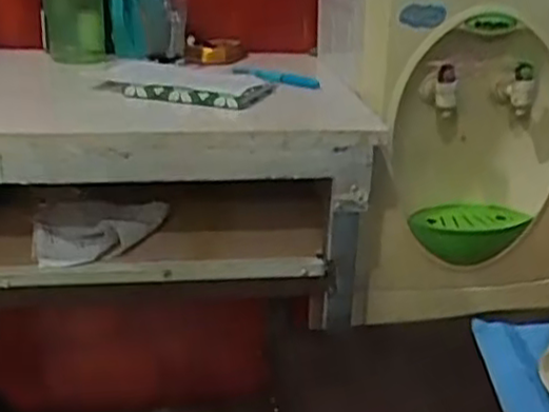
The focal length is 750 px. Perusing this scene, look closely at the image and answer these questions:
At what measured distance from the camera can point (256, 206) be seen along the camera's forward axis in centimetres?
101.2

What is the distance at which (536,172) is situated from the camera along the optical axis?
1.016 metres

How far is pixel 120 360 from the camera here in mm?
1369

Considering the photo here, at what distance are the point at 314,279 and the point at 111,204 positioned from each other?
0.924 feet

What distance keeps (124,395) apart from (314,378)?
705 millimetres

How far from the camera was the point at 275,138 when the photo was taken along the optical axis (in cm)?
79.1

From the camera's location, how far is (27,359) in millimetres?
1336

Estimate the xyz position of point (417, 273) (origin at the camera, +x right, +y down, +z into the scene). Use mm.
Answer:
(195, 92, 1020)

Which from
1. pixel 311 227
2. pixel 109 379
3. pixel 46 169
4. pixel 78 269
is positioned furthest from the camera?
pixel 109 379

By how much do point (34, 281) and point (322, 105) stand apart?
42.0 centimetres

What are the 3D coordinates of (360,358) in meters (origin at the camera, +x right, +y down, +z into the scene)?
(0.096, 0.169, 0.832)

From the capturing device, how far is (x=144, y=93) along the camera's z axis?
0.886 meters

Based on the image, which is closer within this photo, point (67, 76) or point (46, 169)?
point (46, 169)

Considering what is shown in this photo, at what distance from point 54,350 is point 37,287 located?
57.5 centimetres

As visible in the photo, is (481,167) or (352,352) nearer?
(352,352)

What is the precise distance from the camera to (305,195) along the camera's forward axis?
3.162ft

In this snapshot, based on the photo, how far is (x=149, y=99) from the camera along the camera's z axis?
87.9cm

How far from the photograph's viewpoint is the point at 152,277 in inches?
32.43

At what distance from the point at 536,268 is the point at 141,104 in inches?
23.54

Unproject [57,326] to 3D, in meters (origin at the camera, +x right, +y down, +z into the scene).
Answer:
(-0.368, 0.204, 1.285)

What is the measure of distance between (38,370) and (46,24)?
616 mm

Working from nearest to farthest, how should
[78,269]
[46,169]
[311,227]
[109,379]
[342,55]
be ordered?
[46,169], [78,269], [311,227], [342,55], [109,379]

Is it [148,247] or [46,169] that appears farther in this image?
[148,247]
